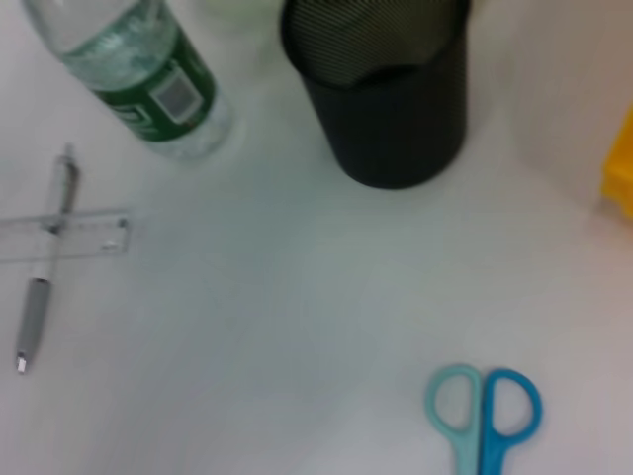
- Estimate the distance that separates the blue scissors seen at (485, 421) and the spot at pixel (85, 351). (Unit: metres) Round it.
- 0.22 metres
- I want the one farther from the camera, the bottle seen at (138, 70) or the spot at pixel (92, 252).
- the spot at pixel (92, 252)
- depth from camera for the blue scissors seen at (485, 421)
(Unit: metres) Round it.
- 0.28 metres
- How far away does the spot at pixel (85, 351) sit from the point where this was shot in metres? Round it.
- 0.35 metres
